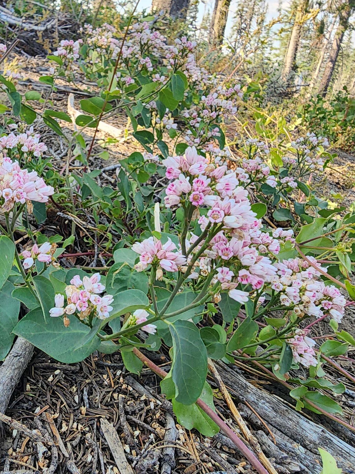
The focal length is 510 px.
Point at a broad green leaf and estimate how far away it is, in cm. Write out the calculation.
Position in the image: (58, 336)
Edge pixels: (18, 322), (95, 349)
Size in the image = √((95 - 18)² + (349 - 322)²) = 82 px
Actual size ≈ 5.5 cm
Distance from the camera = focal length · actual size / size in the image = 510 · 5.5 / 82 = 34.2 cm
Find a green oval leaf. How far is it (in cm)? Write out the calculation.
Position in the image: (188, 361)
Edge pixels: (185, 321), (190, 404)
Size in the image = √((190 - 185)² + (404 - 321)²) = 83 px
Actual size ≈ 5.4 cm
Distance from the camera = focal length · actual size / size in the image = 510 · 5.4 / 83 = 33.2 cm
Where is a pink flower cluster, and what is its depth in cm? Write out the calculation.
Position in the image: (225, 215)
Edge pixels: (185, 150), (259, 288)
Size in the image = √((259 - 185)² + (288 - 150)²) = 157 px
Actual size ≈ 10.3 cm
Distance from the camera = focal length · actual size / size in the image = 510 · 10.3 / 157 = 33.5 cm
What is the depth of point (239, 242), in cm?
33.1
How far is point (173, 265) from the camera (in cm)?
33.0
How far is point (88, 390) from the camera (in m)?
0.44
